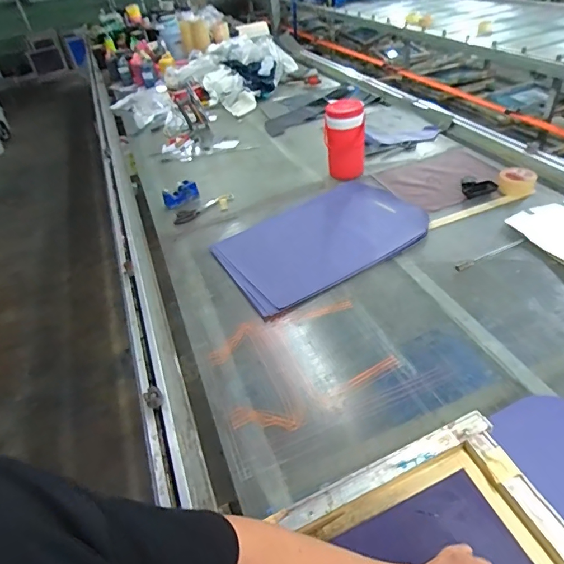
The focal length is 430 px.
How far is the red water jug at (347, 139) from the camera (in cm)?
162.1
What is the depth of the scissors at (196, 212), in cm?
161.7
